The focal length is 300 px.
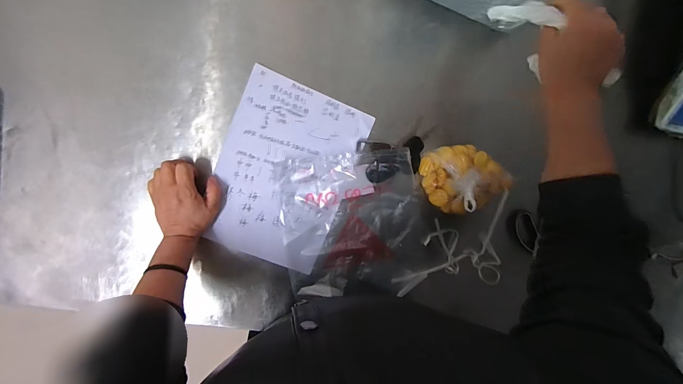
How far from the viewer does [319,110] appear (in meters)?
0.463

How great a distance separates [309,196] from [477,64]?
36.4cm

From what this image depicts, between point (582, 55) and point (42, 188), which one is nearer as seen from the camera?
point (582, 55)

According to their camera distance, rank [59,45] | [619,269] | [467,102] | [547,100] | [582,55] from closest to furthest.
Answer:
[619,269] < [582,55] < [547,100] < [59,45] < [467,102]

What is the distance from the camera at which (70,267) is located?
45.1cm

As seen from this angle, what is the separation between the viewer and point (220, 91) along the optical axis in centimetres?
46.1

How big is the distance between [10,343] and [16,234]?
1438 mm

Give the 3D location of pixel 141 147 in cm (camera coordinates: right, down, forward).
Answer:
(-29.3, -6.5, 44.2)

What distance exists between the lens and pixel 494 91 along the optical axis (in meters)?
0.511

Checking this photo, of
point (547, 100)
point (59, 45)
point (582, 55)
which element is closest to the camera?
point (582, 55)

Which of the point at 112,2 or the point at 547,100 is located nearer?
the point at 547,100

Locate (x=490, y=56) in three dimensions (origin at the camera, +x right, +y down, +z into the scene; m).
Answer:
(0.246, -0.222, 0.496)

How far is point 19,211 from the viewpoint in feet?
1.432

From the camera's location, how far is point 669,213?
0.541m

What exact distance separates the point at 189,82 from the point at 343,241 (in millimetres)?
334

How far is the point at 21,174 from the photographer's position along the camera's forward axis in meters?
0.430

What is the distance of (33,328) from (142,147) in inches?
63.29

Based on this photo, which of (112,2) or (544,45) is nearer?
(544,45)

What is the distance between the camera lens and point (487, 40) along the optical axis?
490 mm

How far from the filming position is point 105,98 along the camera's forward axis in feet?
1.392

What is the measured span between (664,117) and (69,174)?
2.990 ft

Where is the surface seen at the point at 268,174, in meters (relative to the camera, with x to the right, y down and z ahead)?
(-0.112, -0.028, 0.462)

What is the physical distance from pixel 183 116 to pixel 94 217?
0.202m
